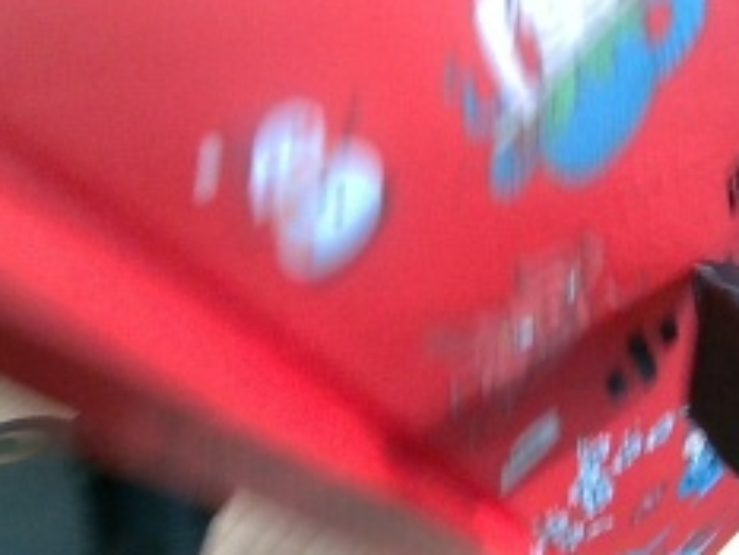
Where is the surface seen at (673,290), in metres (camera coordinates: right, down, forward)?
(0.045, 0.002, 0.098)

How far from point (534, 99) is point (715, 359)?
0.045 m

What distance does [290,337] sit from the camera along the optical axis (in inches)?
3.12

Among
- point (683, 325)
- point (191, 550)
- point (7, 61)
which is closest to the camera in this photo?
point (7, 61)

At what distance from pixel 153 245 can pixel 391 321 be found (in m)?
0.028

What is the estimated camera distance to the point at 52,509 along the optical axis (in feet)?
0.202

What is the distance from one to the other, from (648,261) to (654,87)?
0.081ft

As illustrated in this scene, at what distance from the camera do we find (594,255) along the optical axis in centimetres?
8.7

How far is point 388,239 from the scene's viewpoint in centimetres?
7.3

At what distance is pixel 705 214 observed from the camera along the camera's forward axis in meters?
0.094

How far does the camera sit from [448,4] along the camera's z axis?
0.065m

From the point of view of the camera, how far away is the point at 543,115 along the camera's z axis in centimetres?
7.5

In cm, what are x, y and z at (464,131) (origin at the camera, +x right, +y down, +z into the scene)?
(1.0, -1.5, 7.1)

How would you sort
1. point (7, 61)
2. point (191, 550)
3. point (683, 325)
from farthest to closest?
point (683, 325) > point (191, 550) > point (7, 61)

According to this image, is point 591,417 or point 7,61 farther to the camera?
point 591,417

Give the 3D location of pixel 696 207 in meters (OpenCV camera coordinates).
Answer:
(0.045, -0.010, 0.092)

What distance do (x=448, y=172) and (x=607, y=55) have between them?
2.2cm

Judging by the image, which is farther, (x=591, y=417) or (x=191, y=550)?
(x=591, y=417)

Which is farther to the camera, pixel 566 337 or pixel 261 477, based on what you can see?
pixel 566 337

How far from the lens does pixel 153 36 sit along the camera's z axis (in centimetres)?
5.7

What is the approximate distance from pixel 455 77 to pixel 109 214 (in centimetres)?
3.5

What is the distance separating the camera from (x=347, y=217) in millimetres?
70
